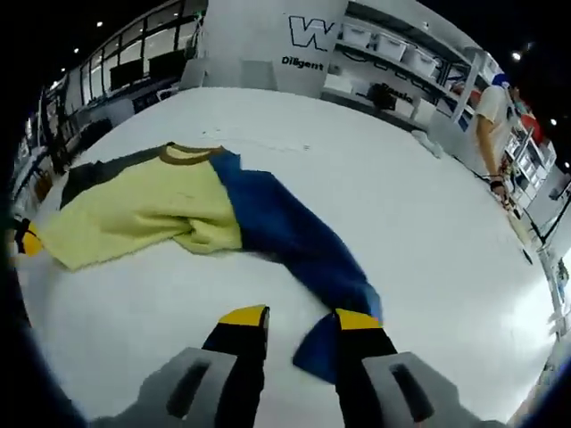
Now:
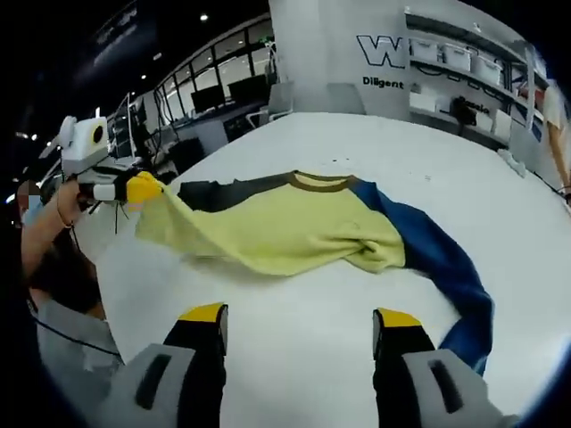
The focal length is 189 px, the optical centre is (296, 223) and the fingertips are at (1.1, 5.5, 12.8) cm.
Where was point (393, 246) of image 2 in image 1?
[225, 226]
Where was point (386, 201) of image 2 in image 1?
[234, 172]
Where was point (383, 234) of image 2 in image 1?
[214, 209]
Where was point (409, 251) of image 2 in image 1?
[244, 231]
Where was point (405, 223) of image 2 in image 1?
[246, 196]
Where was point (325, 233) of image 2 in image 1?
[155, 208]
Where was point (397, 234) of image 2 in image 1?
[232, 209]
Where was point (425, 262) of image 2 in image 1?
[265, 244]
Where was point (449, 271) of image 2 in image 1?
[301, 255]
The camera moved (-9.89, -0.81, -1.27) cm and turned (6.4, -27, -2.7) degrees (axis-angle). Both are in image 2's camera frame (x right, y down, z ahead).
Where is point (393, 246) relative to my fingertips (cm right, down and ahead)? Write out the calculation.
Match in image 1: (225, 226)
Lens distortion: too large to triangulate
Depth by eye ≈ 20.9 cm
Right of the camera ≈ 12.0 cm
Down from the camera ≈ 2.8 cm
Offset = (right, down, depth) - fingertips = (12.0, 2.8, 20.9) - (1.1, 5.5, 12.8) = (10.9, -2.7, 8.1) cm
Is that point where the fingertips would close? no
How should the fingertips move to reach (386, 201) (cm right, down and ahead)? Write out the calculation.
Match in image 1: (234, 172)
Lens distortion: too large to triangulate
Depth by eye ≈ 25.5 cm
Right of the camera ≈ 13.4 cm
Down from the camera ≈ -3.2 cm
Offset = (right, down, depth) - fingertips = (13.4, -3.2, 25.5) - (1.1, 5.5, 12.8) = (12.3, -8.7, 12.7) cm
Is that point where the fingertips would close? no
